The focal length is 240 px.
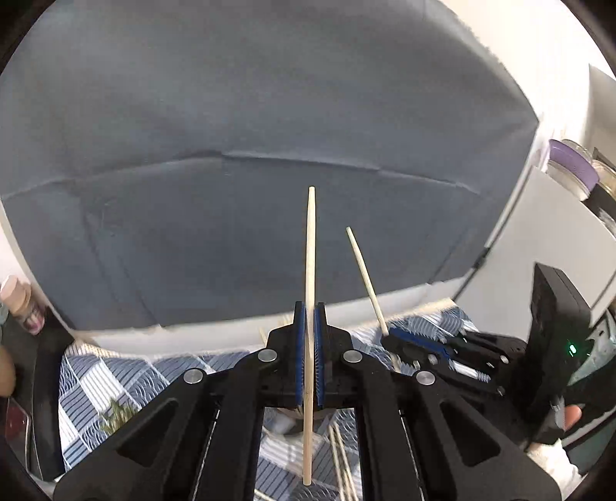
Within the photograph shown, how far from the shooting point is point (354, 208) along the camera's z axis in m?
0.345

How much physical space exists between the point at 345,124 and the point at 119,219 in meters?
0.301

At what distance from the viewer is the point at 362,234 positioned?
1.277 feet

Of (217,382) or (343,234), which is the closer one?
(217,382)

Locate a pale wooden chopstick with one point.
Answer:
(311, 239)

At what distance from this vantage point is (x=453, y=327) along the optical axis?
520mm

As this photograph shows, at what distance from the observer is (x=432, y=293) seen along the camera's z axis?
689 millimetres

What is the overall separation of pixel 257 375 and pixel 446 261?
671 millimetres

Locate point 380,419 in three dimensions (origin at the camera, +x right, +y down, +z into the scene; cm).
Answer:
(2.0, 4.5, 4.9)

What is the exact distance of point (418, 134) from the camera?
295mm

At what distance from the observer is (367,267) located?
0.459 meters

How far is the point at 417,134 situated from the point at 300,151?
0.607 feet

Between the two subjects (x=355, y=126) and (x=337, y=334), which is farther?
(x=355, y=126)

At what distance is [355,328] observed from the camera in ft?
1.587

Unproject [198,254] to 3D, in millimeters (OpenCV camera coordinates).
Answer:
(-148, 4, 302)

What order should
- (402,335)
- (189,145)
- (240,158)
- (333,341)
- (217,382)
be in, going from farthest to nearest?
1. (240,158)
2. (189,145)
3. (402,335)
4. (333,341)
5. (217,382)

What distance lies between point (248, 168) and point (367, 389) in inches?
9.75

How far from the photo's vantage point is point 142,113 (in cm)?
16.6
